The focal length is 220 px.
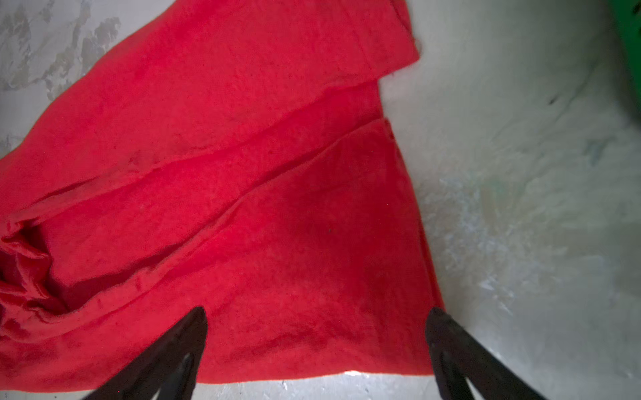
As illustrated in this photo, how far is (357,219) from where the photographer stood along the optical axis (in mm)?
128

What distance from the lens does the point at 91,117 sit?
0.197m

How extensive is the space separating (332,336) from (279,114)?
130mm

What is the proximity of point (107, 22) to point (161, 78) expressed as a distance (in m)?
0.107

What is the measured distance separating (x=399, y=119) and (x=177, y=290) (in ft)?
0.605

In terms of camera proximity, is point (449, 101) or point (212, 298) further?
point (212, 298)

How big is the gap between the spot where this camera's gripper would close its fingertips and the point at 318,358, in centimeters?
5.1

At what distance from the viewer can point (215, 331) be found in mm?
153

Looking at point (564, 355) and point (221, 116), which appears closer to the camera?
point (564, 355)

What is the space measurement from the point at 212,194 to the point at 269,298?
0.256 ft

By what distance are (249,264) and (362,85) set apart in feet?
0.411

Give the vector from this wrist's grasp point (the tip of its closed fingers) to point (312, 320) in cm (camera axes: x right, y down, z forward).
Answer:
(-0.1, 1.8, 4.0)

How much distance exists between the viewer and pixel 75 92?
0.625 ft

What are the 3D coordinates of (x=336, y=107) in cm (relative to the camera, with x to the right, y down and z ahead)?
(1.2, -5.0, 13.4)

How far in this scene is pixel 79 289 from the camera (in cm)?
20.7

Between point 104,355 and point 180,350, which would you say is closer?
point 180,350

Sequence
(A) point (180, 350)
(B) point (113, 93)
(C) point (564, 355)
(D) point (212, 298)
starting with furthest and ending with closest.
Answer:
(B) point (113, 93) > (D) point (212, 298) > (C) point (564, 355) > (A) point (180, 350)

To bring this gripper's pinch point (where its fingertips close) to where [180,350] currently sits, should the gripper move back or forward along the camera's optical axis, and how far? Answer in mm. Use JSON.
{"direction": "back", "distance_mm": 18}

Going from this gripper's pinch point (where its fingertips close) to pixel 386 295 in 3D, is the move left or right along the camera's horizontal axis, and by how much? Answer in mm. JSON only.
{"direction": "right", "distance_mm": 39}

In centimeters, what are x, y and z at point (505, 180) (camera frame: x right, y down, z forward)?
(8.9, -0.8, 10.6)

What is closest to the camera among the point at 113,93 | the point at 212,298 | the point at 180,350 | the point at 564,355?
the point at 180,350

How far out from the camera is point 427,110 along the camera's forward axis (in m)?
0.118

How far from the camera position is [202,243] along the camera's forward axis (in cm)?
16.0

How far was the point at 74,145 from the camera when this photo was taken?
0.678ft

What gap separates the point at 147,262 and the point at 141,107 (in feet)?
0.388

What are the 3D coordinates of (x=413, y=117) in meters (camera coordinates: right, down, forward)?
(0.052, -0.041, 0.120)

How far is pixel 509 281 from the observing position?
104 millimetres
